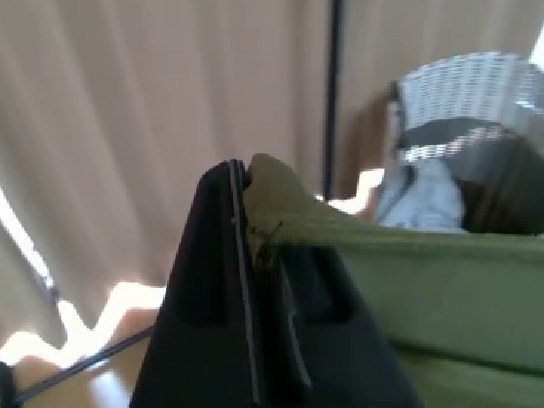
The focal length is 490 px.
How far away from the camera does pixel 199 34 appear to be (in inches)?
32.05

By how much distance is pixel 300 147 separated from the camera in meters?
1.141

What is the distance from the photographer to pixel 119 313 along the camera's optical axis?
44.72 inches

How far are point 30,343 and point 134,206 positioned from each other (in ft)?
1.408

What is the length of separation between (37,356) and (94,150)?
54.4cm

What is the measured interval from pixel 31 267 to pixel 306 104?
66.1cm

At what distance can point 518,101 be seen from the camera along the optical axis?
3.526 feet

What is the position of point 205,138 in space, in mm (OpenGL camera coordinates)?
(-134, 131, -959)

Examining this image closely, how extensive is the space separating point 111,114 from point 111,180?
139 mm

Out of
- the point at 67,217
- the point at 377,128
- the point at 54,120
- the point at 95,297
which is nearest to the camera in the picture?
the point at 54,120

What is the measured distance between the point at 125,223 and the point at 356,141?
1.951ft

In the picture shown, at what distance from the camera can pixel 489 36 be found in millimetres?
1275

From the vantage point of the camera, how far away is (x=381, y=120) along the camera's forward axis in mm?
1233

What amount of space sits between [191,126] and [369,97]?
0.448 meters

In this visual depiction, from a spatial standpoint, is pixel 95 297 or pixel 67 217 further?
pixel 95 297

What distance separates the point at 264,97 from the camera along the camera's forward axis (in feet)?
3.295

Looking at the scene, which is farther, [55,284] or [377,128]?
[377,128]

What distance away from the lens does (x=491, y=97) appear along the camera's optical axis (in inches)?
43.57

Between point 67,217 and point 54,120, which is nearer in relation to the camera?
point 54,120

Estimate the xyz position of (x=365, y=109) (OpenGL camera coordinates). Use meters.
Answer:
(0.215, 0.224, -1.172)

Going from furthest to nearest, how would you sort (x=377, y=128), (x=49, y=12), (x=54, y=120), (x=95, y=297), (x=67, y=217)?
(x=377, y=128), (x=95, y=297), (x=67, y=217), (x=54, y=120), (x=49, y=12)

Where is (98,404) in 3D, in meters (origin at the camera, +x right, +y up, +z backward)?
(-0.369, -0.427, -0.999)

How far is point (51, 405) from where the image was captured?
993 mm
